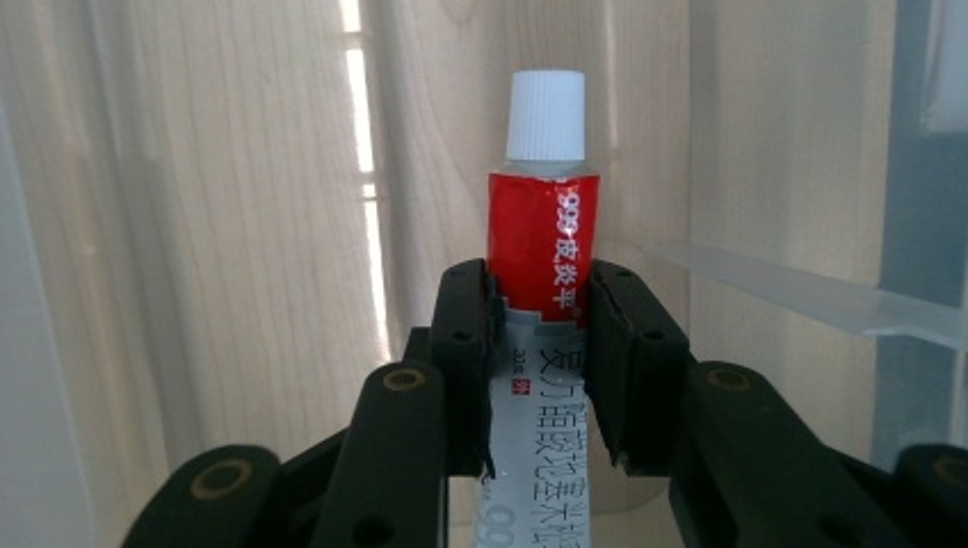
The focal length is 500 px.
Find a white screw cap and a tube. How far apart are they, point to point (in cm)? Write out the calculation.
White screw cap: at (546, 129), depth ≈ 9.4 cm
Tube: at (533, 505), depth ≈ 10.4 cm
Offset in the image plane ≈ 7.6 cm
Depth offset = 10.4 - 9.4 = 1.0 cm
Straight-line distance = √(offset in the image plane² + depth offset²) = √(7.6² + 1.0²) = 7.7 cm
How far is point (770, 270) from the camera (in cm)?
16.3
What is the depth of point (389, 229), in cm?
15.6
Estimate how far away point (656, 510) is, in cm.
17.7
